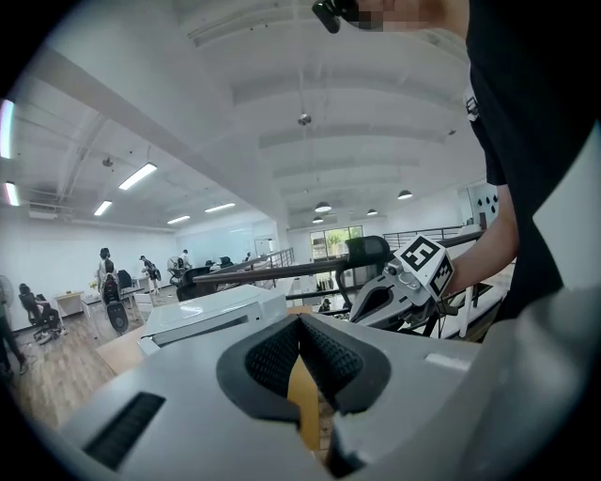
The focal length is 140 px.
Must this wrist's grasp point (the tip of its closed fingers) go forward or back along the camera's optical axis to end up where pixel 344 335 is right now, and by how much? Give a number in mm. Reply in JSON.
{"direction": "back", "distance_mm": 45}

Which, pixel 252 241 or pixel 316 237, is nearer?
pixel 252 241

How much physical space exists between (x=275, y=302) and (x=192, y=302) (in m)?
0.356

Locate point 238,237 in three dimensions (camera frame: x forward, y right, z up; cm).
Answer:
(532.9, -239.9, 17.2)

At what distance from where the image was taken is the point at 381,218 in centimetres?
649.3

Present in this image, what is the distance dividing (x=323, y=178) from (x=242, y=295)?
4913mm

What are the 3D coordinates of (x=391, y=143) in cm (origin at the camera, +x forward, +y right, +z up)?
(305.0, 249.9, 270.6)

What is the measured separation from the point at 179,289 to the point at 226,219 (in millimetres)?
4876

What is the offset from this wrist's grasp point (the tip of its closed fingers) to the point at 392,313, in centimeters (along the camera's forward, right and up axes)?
(7.0, 13.1, -5.5)

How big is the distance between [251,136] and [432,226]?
22.342 ft

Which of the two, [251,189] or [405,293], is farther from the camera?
[251,189]

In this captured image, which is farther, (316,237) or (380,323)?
(316,237)

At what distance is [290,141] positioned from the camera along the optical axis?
2896 mm

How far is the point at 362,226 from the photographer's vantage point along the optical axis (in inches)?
256.01

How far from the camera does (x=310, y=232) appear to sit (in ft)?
21.232

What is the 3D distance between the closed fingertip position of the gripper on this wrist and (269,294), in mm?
443

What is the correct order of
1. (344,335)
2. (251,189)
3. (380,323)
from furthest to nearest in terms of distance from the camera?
1. (251,189)
2. (380,323)
3. (344,335)

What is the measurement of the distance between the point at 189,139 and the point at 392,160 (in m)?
5.184

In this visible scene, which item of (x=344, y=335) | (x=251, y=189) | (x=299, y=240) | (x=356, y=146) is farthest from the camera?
(x=299, y=240)

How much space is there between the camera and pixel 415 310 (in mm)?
177

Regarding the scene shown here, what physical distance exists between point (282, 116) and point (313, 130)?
0.808 m

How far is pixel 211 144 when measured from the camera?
1.299 meters

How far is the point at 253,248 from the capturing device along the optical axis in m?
5.334

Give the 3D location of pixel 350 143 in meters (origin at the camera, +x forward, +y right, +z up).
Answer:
(3.131, 1.307, 2.544)

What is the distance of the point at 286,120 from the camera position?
7.490ft

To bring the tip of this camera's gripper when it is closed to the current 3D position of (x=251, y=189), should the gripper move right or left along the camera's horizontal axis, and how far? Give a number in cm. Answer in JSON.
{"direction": "left", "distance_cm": 98.4}

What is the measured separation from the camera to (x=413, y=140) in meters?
2.823
